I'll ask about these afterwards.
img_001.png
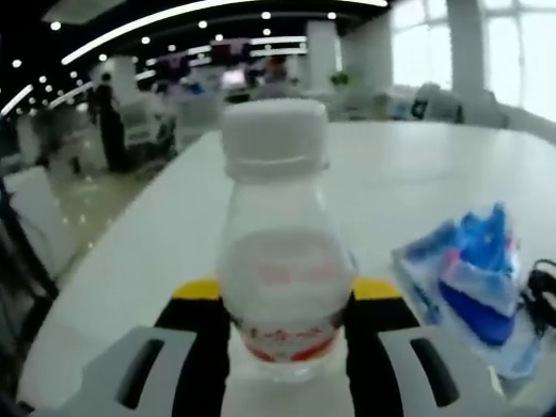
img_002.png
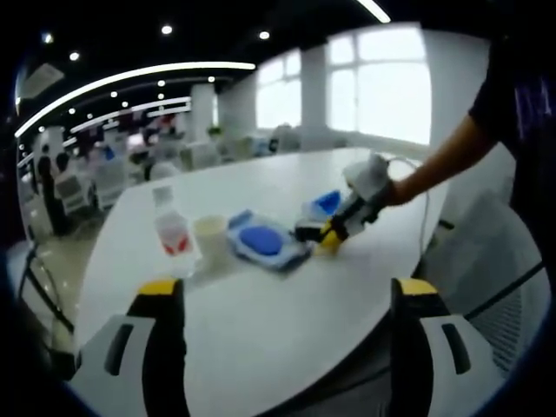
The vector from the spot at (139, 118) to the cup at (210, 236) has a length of 3.3 m.
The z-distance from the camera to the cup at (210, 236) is 0.3 m.
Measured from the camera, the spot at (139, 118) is 2.1 m away.
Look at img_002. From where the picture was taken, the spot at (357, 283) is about 0.3 m away.
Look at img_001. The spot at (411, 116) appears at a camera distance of 2.1 m.
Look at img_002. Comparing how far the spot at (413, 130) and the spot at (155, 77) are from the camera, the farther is the spot at (155, 77).
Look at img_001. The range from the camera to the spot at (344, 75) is 2.9 m.
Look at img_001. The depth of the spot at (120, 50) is 3.3 m.
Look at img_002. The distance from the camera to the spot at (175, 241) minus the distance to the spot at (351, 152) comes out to -1.5 m.
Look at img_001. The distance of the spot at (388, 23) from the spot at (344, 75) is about 1.9 m.
